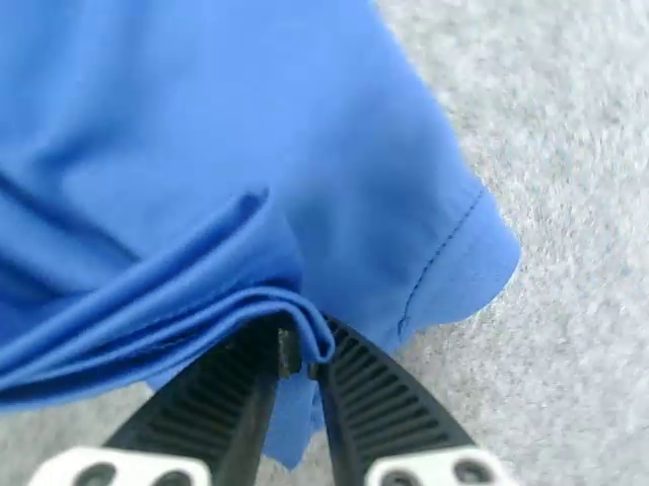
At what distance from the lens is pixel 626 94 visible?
244mm

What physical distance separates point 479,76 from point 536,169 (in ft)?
0.18

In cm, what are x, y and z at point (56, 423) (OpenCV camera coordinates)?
(-8.0, 5.2, 13.2)

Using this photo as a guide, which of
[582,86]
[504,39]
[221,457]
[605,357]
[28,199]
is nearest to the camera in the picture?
[221,457]

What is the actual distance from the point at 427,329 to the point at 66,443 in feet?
0.43

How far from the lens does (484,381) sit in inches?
8.21

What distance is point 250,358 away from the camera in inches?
4.25

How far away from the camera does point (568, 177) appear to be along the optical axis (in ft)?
0.74

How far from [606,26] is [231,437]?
26.1cm

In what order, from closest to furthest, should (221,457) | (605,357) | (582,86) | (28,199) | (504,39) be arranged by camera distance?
(221,457) → (28,199) → (504,39) → (582,86) → (605,357)

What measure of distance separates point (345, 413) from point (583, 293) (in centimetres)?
19.5

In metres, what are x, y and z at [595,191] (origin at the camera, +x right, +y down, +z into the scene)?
(0.135, -0.027, 0.238)

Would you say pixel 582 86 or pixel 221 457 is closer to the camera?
pixel 221 457

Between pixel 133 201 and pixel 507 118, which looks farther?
pixel 507 118

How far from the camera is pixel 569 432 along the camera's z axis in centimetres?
24.0

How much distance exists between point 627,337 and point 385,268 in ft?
0.63

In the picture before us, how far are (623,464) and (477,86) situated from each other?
0.773 ft

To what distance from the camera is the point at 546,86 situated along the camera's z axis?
21.5 cm

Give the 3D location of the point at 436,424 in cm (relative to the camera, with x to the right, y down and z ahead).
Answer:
(2.0, 3.5, 8.8)

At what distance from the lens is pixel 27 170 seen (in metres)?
0.12

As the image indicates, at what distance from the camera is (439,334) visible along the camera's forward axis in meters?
0.20

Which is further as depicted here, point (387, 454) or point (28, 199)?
point (28, 199)

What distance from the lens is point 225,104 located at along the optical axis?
5.31 inches
